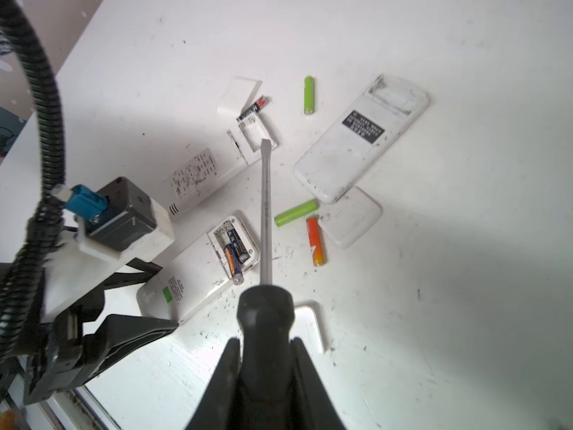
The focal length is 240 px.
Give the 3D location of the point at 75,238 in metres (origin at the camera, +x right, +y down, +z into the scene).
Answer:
(-0.134, 0.014, 0.141)

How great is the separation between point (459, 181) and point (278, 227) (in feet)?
0.53

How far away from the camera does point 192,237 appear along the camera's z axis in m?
0.27

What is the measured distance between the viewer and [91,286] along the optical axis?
5.65 inches

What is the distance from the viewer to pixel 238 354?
0.08 m

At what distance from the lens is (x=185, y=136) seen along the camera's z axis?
315 millimetres

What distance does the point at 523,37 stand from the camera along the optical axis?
239 mm

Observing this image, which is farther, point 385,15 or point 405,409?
point 385,15

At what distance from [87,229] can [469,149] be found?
29.4 centimetres

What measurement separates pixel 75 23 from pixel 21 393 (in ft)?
2.30

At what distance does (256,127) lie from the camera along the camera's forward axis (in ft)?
0.94

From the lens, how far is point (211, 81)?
0.33 meters

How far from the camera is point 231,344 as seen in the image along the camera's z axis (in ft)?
0.28

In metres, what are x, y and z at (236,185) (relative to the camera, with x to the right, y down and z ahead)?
(-0.058, -0.031, 0.272)

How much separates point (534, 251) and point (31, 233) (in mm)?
320

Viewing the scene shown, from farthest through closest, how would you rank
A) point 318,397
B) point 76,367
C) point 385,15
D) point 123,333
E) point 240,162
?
point 385,15
point 240,162
point 123,333
point 76,367
point 318,397

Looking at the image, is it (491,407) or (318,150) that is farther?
(318,150)
